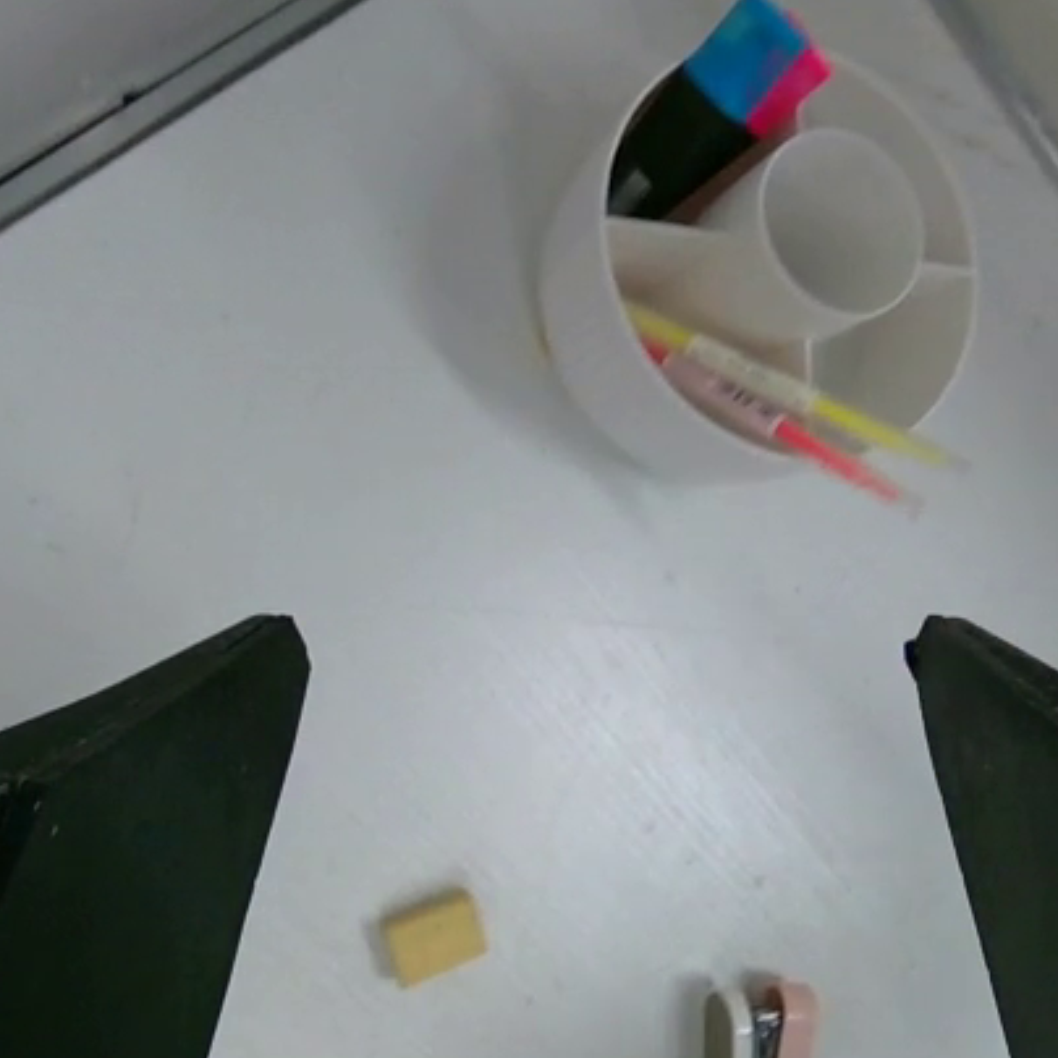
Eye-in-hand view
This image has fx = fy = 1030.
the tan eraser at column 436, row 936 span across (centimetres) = 3
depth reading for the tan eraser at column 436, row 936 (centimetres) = 36
